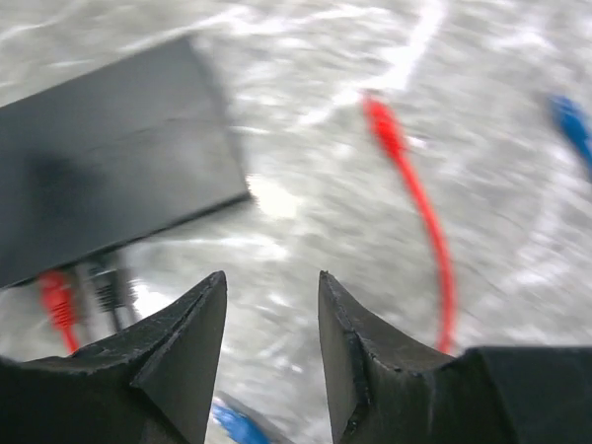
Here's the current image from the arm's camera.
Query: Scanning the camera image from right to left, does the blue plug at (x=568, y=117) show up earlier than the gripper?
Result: Yes
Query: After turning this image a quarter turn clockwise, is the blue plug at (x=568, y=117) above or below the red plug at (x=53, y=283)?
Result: Below
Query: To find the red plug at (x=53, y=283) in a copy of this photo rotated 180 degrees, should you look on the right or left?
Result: Right
